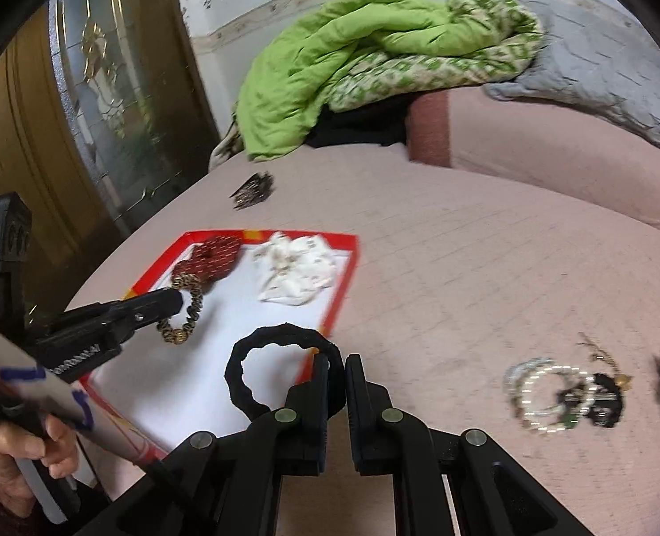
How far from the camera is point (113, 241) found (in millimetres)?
742

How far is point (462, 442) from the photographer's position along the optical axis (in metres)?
0.059

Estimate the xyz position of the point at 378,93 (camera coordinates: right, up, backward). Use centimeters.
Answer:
(10.5, 38.7, -50.5)

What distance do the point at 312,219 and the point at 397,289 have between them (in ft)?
0.582

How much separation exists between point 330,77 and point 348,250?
0.529 m

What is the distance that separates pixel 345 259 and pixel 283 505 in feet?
0.772

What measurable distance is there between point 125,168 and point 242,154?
1.569 ft

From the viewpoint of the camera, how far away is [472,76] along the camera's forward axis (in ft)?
1.296

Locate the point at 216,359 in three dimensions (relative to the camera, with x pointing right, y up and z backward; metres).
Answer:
(-0.100, -0.078, -0.215)

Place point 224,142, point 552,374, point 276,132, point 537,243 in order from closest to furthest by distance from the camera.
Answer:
1. point 552,374
2. point 537,243
3. point 276,132
4. point 224,142

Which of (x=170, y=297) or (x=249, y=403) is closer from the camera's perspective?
(x=249, y=403)

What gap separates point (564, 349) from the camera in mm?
165

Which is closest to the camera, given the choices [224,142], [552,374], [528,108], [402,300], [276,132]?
[552,374]

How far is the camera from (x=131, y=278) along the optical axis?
1.185 feet

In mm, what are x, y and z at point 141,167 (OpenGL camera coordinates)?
(-696, 390, -788)

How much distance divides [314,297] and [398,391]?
11.7 centimetres

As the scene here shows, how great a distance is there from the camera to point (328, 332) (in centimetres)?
21.9

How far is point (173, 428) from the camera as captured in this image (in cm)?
16.5

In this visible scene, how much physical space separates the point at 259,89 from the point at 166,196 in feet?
1.948

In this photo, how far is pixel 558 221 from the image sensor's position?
0.300 metres

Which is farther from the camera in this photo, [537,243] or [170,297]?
[537,243]

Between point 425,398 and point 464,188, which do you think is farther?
point 464,188

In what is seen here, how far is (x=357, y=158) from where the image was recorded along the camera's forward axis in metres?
0.535
